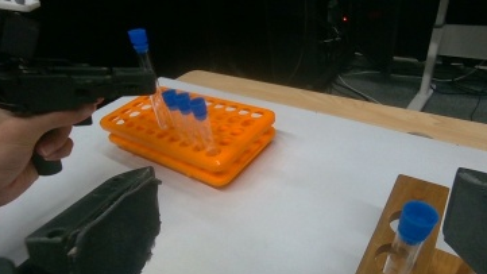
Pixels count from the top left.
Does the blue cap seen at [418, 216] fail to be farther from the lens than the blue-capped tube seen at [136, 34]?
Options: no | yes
yes
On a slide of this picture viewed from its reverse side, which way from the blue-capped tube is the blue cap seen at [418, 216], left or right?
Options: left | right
left
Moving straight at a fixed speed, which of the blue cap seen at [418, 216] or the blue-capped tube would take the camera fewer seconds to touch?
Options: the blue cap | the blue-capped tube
the blue cap
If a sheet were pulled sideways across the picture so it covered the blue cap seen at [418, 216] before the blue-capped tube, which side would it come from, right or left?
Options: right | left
right
